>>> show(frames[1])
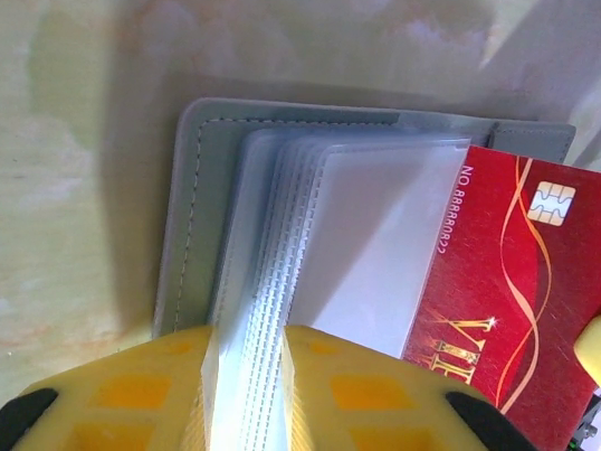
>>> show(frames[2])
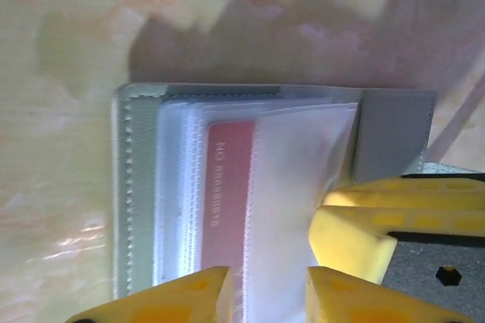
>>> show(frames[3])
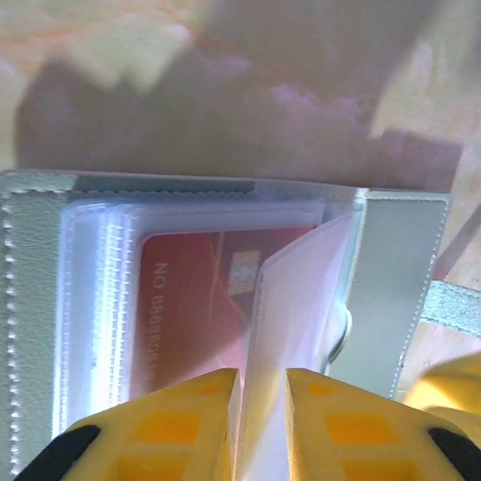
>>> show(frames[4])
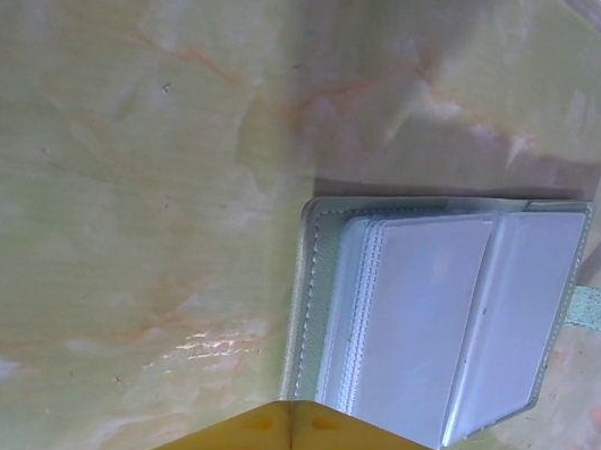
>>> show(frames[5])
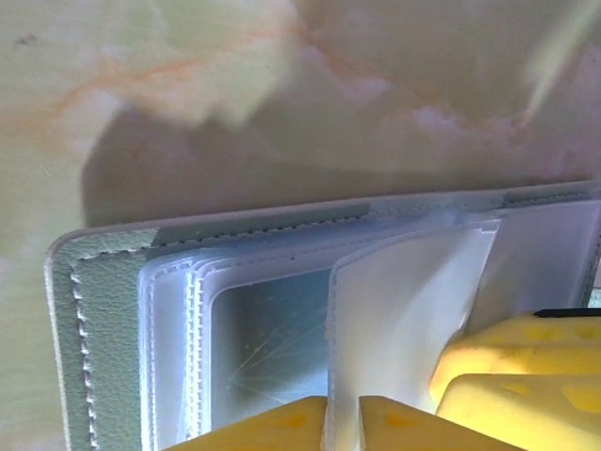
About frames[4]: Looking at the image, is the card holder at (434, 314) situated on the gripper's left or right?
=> right
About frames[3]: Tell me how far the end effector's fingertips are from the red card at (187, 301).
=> approx. 2.5 cm
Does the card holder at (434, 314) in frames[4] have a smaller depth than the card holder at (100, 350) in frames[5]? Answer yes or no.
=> no
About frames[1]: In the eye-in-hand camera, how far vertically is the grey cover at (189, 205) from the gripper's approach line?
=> 2.8 cm up
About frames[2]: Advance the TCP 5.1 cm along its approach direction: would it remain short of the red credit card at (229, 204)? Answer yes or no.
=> no
